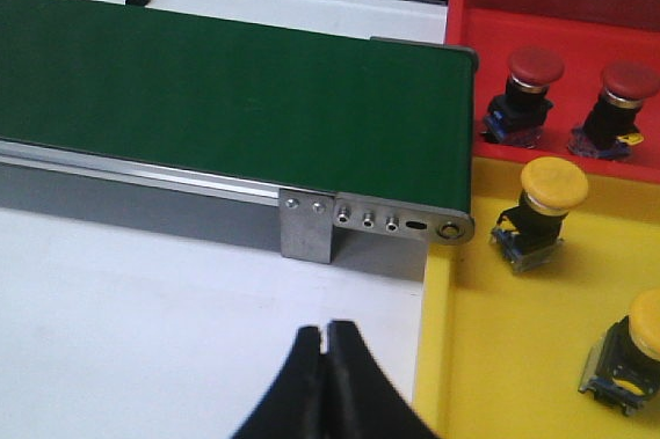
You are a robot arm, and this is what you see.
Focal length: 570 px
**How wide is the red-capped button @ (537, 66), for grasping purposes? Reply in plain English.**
The estimated width of the red-capped button @ (537, 66) is 35mm.

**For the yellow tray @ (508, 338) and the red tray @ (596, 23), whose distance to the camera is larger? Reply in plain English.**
Between the yellow tray @ (508, 338) and the red tray @ (596, 23), the object deeper in the scene is the red tray.

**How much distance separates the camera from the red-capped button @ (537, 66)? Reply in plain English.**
The depth at the red-capped button @ (537, 66) is 385mm.

